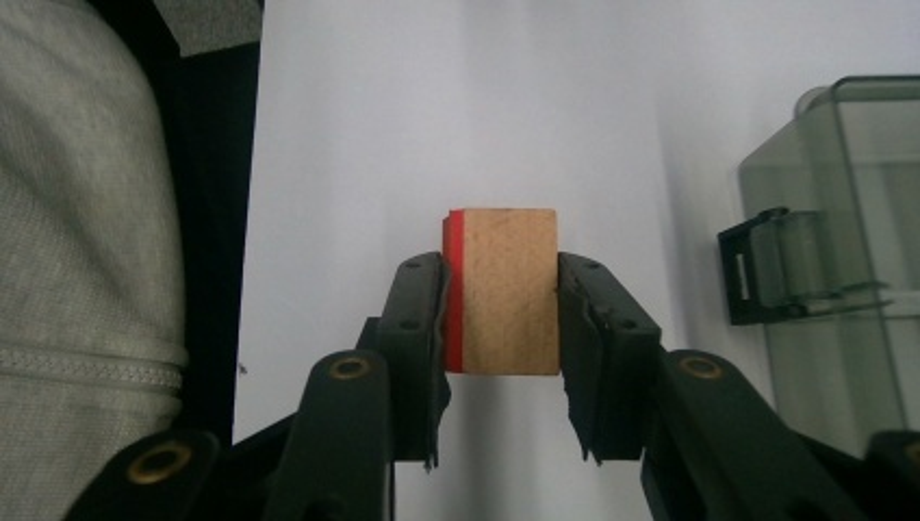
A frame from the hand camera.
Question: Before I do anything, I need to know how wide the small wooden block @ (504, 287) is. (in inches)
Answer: 0.8 inches

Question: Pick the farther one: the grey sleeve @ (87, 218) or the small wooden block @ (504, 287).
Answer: the grey sleeve

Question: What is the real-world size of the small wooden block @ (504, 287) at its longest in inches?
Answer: 1.2 inches

